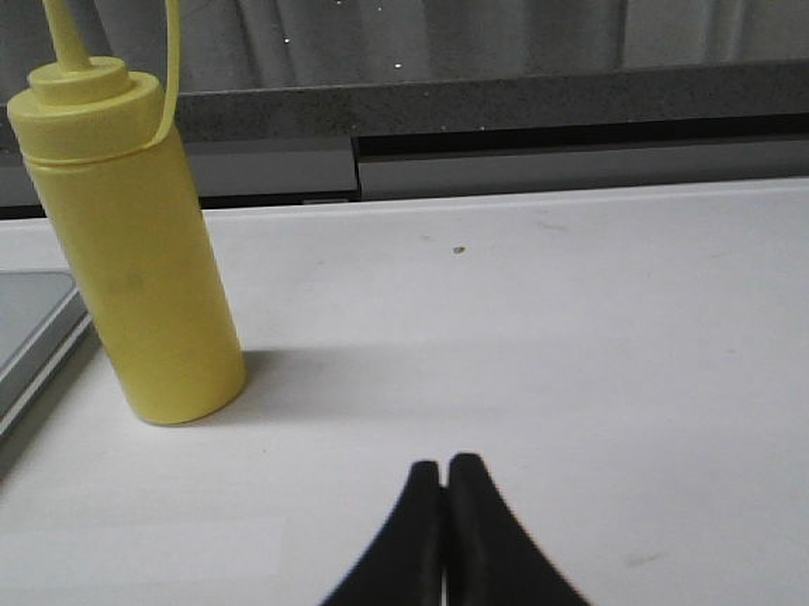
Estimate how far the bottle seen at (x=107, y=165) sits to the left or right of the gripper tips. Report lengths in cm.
13.8 centimeters to the left.
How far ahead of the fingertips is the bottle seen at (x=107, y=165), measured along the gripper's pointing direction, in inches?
7.1 inches.
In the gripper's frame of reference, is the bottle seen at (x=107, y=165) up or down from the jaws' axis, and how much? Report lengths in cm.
3.2 centimeters up.
